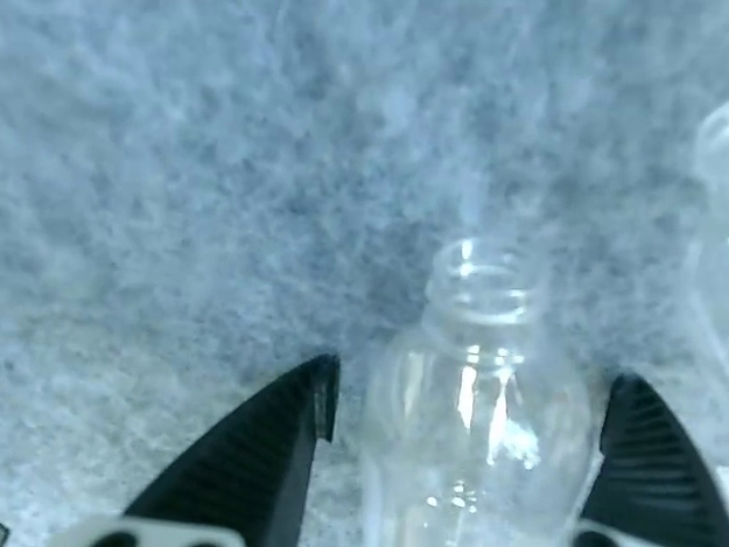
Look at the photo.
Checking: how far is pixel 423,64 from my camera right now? 8.6 cm.
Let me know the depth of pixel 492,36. 8.3 cm.
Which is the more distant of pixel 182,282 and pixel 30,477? Pixel 30,477.
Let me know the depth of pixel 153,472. 14.1 cm.
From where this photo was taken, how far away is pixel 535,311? 10.7 cm.
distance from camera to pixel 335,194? 9.8 cm.
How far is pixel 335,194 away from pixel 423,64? 2.8 cm.
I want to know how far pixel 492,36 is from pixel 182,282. 7.5 cm.
